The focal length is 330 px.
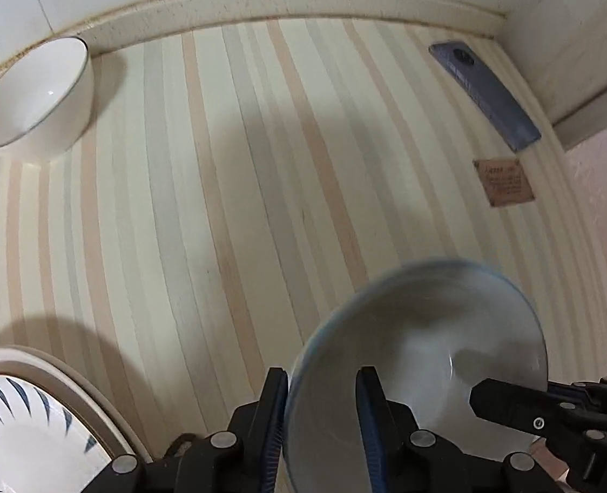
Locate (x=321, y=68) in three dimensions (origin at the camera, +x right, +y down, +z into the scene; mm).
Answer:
(15, -164, 271)

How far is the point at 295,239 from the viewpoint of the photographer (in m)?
0.225

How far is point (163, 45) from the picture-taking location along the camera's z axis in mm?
254

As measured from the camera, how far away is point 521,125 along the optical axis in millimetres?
299

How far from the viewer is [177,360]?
19.2cm

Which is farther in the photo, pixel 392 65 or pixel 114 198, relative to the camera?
pixel 392 65

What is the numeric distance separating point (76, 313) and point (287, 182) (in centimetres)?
17.7

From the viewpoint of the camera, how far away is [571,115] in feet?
1.112

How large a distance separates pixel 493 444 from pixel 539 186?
0.939 ft

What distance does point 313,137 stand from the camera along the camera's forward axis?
0.249m

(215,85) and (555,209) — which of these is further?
(555,209)

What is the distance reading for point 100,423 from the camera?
13.8 centimetres

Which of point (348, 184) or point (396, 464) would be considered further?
point (348, 184)

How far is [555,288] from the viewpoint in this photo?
10.12 inches

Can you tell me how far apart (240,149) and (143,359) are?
162 mm

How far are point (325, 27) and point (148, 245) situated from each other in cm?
27.2

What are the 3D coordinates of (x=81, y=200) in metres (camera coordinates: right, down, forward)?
(-0.166, -0.040, 0.207)

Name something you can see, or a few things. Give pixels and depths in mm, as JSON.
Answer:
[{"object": "small brown card", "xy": [505, 181], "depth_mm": 275}, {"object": "blue phone", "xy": [485, 95], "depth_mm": 298}]
